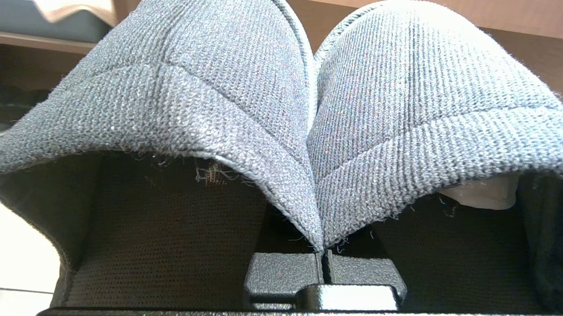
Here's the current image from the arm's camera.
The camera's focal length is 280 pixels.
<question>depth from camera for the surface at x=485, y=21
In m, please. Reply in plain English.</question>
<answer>From the lens, the surface at x=485, y=21 is about 0.710 m away.</answer>
